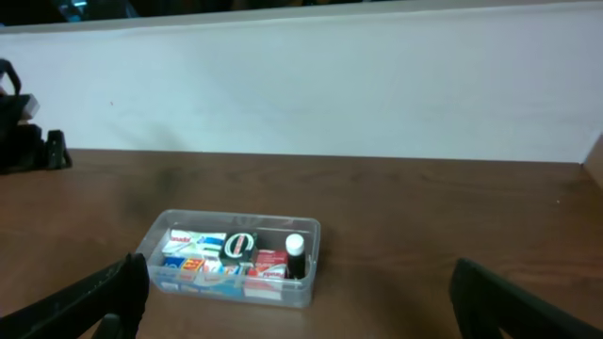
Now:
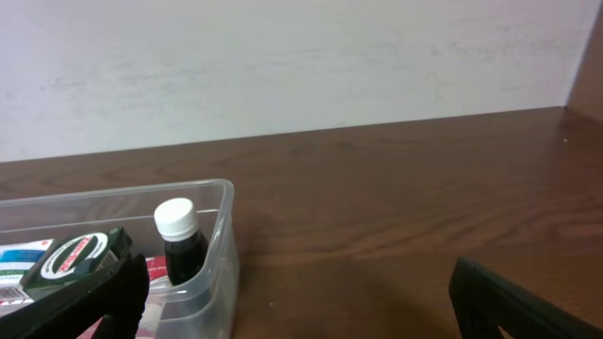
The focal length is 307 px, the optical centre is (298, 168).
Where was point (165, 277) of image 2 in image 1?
[282, 264]
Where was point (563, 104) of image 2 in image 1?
[581, 161]
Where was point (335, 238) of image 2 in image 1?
[372, 253]
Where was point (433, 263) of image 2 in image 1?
[425, 279]
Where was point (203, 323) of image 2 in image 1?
[303, 294]
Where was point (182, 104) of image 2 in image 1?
[279, 129]
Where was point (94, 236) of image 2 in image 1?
[245, 236]
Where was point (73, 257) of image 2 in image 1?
[239, 247]
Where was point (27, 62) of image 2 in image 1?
[184, 96]
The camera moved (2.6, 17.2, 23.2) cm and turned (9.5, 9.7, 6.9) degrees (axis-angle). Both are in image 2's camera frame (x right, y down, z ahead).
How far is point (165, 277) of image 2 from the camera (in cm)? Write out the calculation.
Same point in image 1: (282, 264)
Lens distortion: small
Without the rotation = (282, 264) rotated by (-9.5, -9.7, -6.9) degrees = (242, 331)
Parallax in x = 242 − 165 = 77 px
Pixels from centre = 242 − 298 = -56 px
Depth = (focal length × move right − pixels from centre × move ahead) ÷ parallax = (307 × 2.6 − (-56) × 23.2) ÷ 77 = (798.2 − (-1299.2)) ÷ 77 = 2097.4 ÷ 77 = 27.2 cm
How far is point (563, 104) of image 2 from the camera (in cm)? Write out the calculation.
Same point in image 1: (581, 161)
Lens distortion: small
Without the rotation = (581, 161) rotated by (-9.5, -9.7, -6.9) degrees = (498, 183)
Parallax in y = 183 − 104 = 79 px
Pixels from centre = 183 − 168 = 15 px
Depth = (focal length × move down − pixels from centre × move ahead) ÷ parallax = (307 × 17.2 − 15 × 23.2) ÷ 79 = (5280.4 − 348) ÷ 79 = 4932.4 ÷ 79 = 62.4 cm
